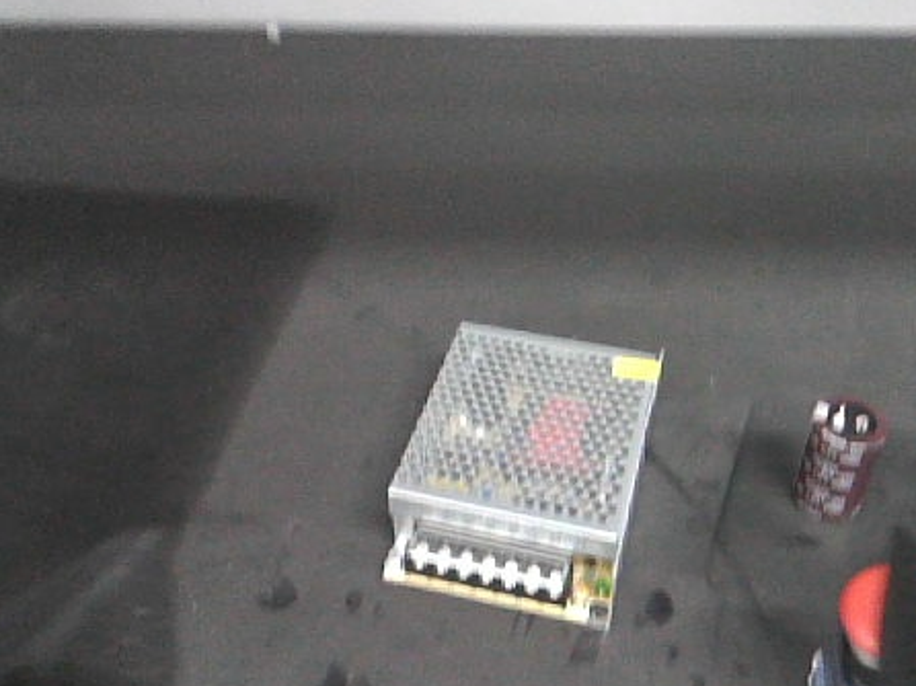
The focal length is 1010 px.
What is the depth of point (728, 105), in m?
0.727
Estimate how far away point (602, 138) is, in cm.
69.3
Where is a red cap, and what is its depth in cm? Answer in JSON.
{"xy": [865, 594], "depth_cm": 33.8}
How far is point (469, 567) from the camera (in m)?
0.410
